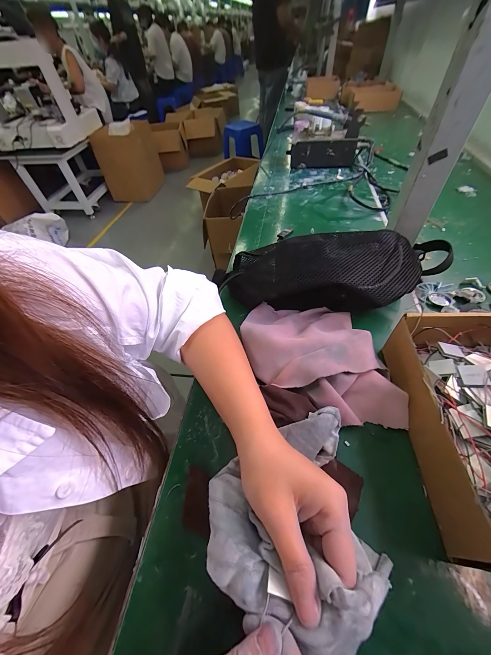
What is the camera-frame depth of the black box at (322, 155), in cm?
70.6
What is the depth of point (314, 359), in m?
0.270
